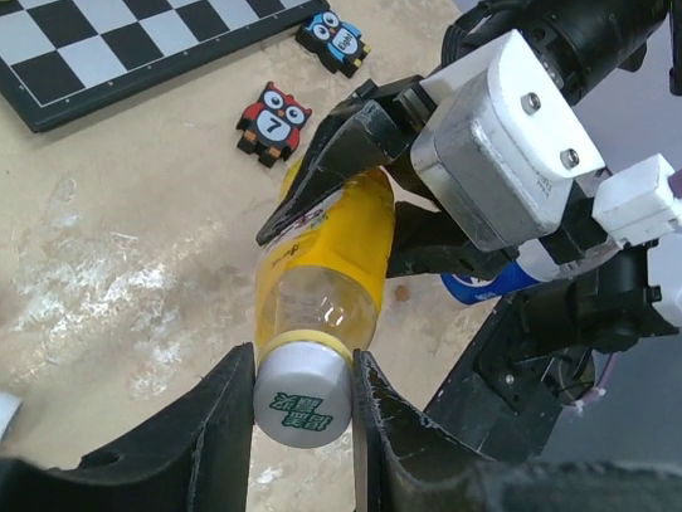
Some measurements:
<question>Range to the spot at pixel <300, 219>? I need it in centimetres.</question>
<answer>22.5</answer>
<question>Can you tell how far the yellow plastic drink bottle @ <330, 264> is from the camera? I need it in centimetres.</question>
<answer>17.8</answer>
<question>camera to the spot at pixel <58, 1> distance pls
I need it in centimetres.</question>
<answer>37.2</answer>
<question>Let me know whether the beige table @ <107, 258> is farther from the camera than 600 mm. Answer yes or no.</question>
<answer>no</answer>
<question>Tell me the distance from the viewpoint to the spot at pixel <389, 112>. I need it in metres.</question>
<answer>0.196</answer>
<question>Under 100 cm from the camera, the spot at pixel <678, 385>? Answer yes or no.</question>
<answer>yes</answer>
